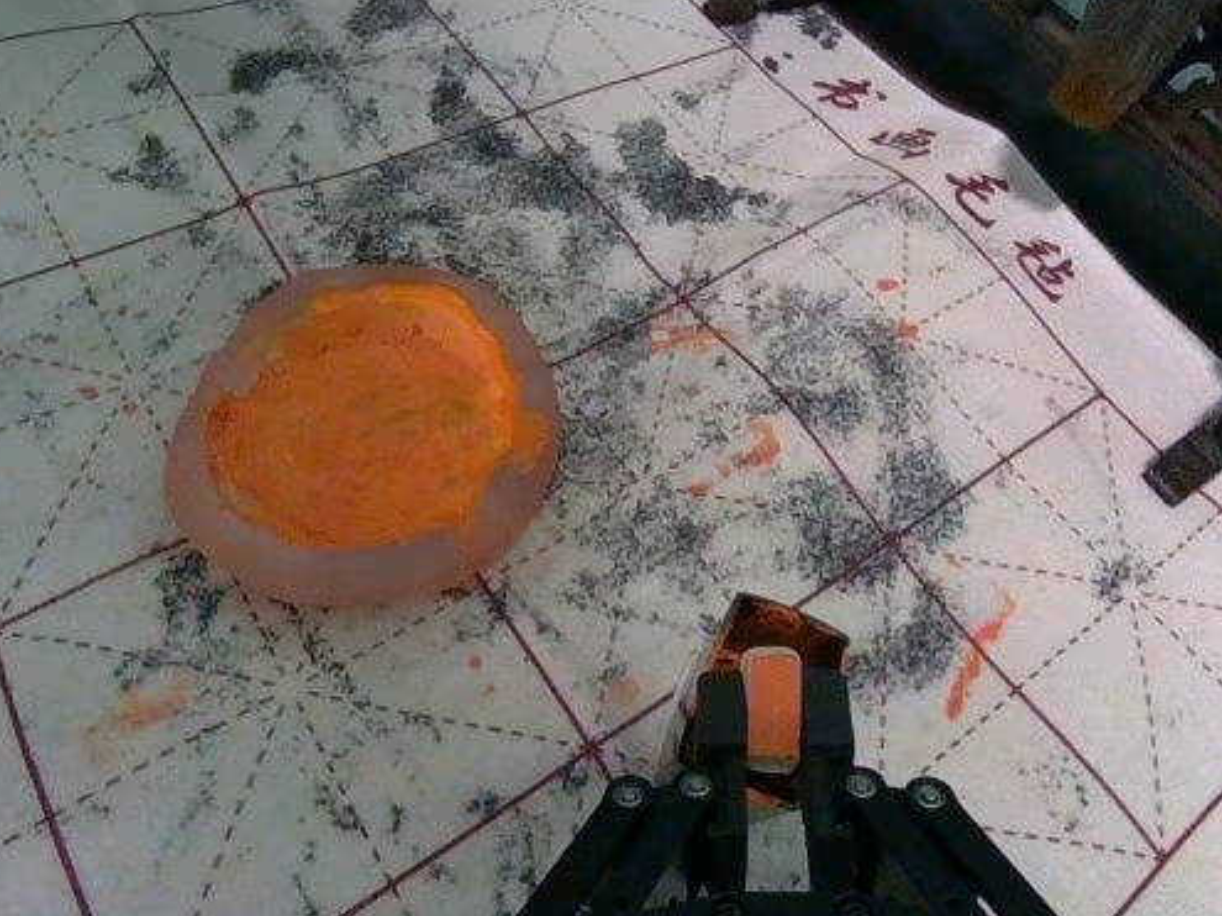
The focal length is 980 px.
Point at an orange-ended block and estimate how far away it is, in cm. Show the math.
Pixel: (773, 699)
Endpoints: (770, 648), (770, 771)
Apparent size = 771 - 648 = 123 px
True size ≈ 1.9 cm
Depth = focal length · true size / apparent size = 980 · 1.9 / 123 = 15.1 cm
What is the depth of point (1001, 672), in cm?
25.3
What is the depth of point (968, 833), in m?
0.125
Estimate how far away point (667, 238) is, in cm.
32.2
